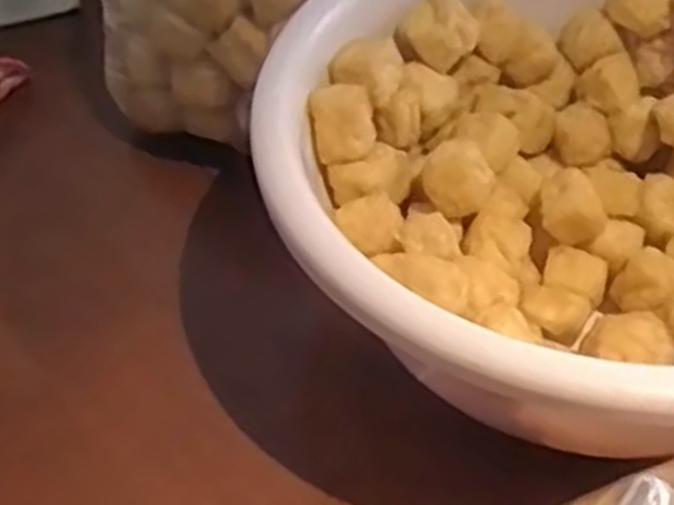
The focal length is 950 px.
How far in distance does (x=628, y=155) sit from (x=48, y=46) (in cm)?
44.2

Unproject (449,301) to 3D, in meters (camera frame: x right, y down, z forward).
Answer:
(0.048, 0.021, 0.399)

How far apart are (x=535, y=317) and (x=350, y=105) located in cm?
13.6

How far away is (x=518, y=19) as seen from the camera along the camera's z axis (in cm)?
54.7

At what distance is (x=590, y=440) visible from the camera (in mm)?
412

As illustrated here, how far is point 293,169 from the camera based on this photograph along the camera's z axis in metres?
0.41

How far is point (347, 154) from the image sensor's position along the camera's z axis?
18.50 inches

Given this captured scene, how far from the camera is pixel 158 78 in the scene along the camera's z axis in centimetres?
57.2

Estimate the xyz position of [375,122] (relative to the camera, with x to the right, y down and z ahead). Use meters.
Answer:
(0.021, -0.065, 0.494)

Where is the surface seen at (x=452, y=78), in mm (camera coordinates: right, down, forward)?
(65, -95, 532)

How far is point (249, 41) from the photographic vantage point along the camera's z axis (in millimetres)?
531

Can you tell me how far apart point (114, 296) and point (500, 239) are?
0.706 feet

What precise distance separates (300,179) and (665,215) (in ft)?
0.74

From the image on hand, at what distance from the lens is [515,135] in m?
0.50

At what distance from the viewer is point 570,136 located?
534mm

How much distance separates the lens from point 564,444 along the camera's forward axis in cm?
41.7

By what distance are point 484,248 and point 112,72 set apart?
26.7 cm
